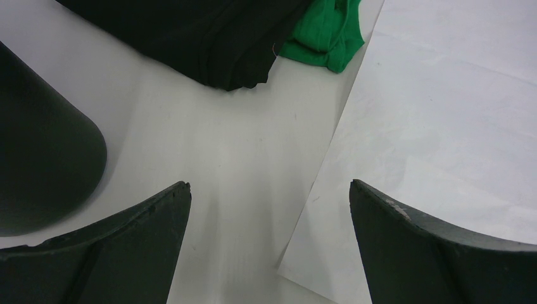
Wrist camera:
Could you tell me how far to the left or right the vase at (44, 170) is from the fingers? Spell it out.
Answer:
Left: thirteen centimetres
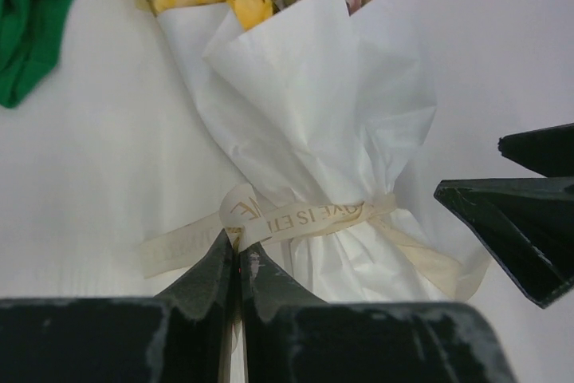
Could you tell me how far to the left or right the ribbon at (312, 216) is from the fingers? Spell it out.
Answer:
Right: five centimetres
